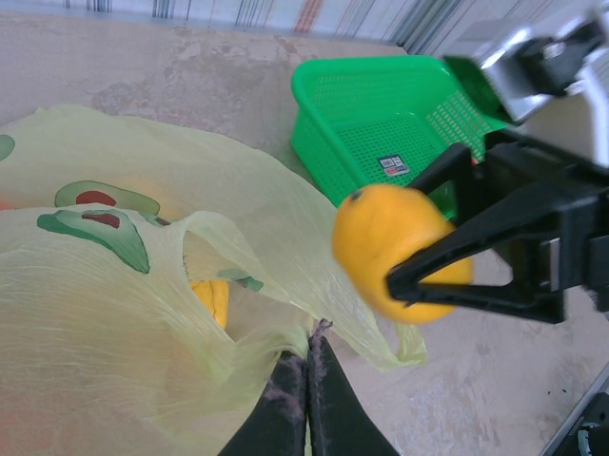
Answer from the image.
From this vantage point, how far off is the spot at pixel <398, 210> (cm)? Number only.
18.1
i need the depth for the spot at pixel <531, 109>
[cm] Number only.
16.2
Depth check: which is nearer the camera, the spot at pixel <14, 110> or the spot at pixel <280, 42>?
spot at pixel <14, 110>
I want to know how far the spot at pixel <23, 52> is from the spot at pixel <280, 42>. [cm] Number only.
36.8
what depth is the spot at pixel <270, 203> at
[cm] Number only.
30.4
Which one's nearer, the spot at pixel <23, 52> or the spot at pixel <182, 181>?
spot at pixel <182, 181>
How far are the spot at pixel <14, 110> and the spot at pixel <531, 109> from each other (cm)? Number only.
43.7
